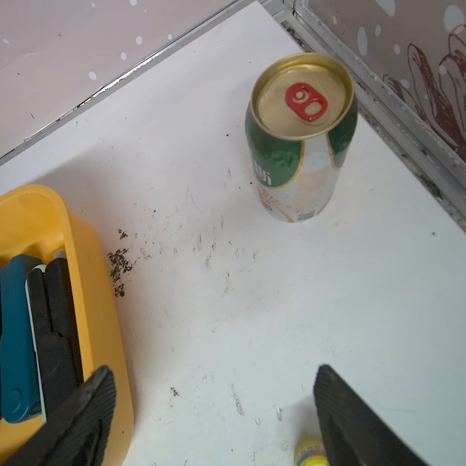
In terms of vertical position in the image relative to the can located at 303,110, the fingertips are further down.
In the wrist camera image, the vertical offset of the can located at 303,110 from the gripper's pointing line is 0.078 m up.
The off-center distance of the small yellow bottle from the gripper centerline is 0.063 m right.
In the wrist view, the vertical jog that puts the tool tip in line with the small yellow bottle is 0.114 m down.
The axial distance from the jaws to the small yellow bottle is 0.034 m.
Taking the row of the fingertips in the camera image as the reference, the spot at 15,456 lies below it.
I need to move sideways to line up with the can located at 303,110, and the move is 0.046 m right.
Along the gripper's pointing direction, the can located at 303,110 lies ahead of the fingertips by 0.091 m.
